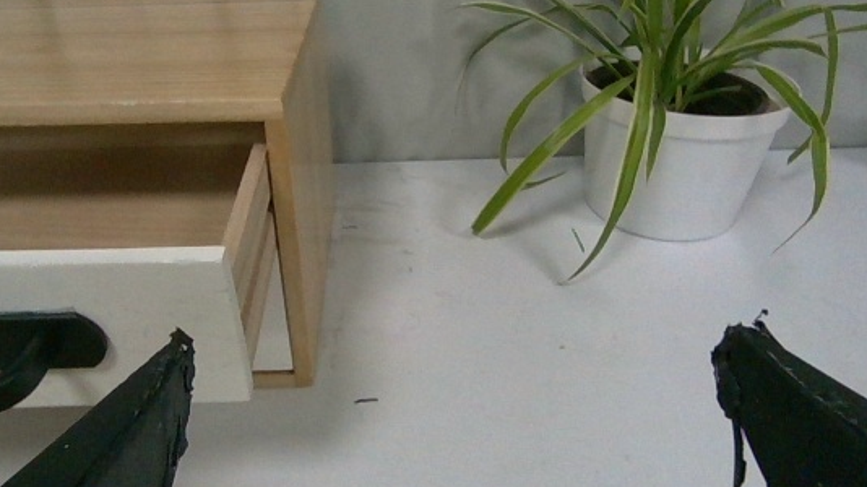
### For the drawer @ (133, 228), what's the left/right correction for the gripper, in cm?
15.0 centimetres to the left

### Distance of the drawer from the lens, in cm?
37.5 centimetres

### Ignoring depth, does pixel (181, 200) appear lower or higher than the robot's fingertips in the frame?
higher

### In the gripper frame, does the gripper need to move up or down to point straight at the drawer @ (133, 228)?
down

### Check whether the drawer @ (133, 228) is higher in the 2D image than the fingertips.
yes

